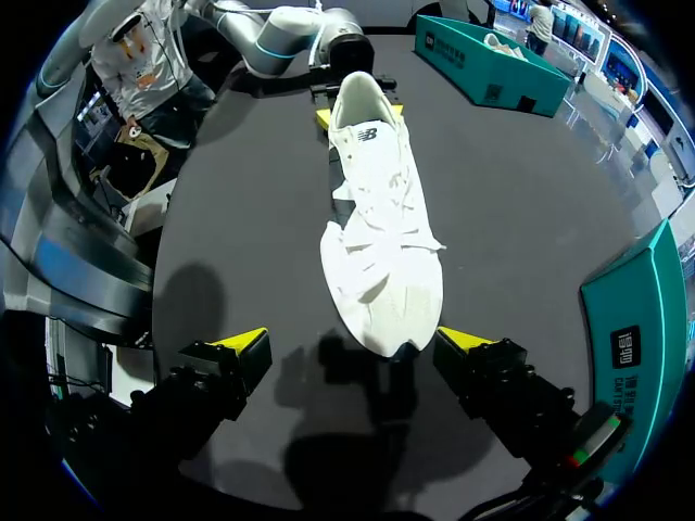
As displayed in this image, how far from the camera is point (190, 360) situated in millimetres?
63

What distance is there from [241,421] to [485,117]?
2.027 ft

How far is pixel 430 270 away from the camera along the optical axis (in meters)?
0.170

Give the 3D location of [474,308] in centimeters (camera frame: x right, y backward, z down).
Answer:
(12.9, -21.5, 6.3)

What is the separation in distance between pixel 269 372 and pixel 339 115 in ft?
0.949

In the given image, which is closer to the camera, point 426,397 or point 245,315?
point 426,397

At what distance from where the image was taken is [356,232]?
7.07 inches

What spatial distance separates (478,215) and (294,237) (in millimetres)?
229

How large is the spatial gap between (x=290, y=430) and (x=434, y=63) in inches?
30.78

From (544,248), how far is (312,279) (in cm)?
30.7

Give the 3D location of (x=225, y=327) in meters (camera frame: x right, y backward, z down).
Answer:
(-0.145, -0.223, 0.088)

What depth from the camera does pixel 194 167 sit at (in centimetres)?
33.9

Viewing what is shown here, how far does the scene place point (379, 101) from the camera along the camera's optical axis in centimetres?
22.1

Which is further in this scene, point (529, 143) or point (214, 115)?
point (214, 115)

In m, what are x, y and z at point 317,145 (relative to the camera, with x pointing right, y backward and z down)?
(-0.053, -0.324, -0.158)

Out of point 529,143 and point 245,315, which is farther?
point 529,143

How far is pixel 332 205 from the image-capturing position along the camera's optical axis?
276mm

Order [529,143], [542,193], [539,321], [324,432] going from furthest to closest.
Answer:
[529,143] → [542,193] → [539,321] → [324,432]

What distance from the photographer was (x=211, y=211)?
0.954ft

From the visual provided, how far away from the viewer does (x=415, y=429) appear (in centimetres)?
17.1

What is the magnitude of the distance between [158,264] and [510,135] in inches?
25.84

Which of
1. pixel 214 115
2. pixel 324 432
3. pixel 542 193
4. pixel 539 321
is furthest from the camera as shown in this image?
pixel 214 115

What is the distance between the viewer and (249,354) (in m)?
0.088
